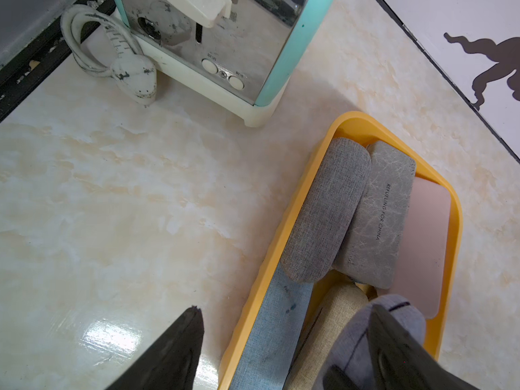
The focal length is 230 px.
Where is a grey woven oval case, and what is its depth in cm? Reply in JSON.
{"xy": [336, 189], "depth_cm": 23.9}
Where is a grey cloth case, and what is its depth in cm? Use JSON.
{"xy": [368, 255], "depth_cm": 24.8}
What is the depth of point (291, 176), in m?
0.301
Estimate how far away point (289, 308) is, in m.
0.242
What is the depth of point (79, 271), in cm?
21.1
